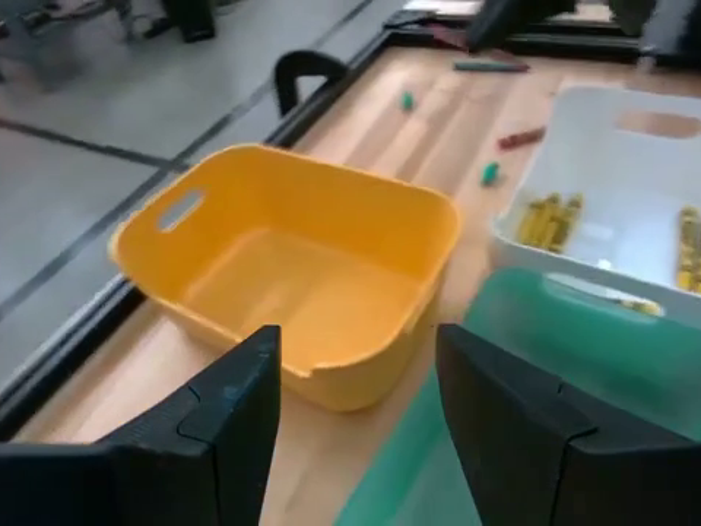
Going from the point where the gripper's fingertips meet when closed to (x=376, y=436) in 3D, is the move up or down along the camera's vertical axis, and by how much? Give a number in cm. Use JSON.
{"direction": "down", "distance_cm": 8.2}

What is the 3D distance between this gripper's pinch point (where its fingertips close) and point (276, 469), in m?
0.193

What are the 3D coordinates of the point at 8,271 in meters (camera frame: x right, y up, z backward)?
(-1.303, -0.030, -1.702)

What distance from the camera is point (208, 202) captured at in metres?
0.364

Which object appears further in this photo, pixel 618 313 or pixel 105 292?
pixel 105 292

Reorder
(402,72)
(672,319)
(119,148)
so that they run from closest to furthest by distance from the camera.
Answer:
(672,319), (402,72), (119,148)

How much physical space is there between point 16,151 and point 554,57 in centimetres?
268.7

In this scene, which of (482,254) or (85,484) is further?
(482,254)

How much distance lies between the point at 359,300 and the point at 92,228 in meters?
1.828

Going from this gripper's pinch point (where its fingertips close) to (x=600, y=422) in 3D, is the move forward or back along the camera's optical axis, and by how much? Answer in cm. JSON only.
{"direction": "back", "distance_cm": 4.5}

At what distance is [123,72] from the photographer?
9.794 feet

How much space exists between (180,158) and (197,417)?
2.281m

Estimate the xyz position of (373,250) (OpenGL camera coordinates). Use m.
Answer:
(0.016, 0.009, -0.359)

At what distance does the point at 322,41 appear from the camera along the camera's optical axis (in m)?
2.975

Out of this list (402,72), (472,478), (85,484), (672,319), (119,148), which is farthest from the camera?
(119,148)

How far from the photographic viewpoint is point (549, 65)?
582 mm

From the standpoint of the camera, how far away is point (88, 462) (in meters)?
0.033

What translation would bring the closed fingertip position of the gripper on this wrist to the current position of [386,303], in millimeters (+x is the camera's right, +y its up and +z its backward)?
(22, -9, -233)

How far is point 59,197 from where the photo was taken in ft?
6.597

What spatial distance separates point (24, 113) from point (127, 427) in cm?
337.9

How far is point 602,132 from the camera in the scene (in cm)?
38.6

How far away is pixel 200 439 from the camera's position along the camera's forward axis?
0.056 m

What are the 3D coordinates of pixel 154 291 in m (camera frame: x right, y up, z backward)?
(-0.134, -0.019, -0.314)

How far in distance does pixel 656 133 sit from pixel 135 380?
16.88 inches

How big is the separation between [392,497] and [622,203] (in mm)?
300

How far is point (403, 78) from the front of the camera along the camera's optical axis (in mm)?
597
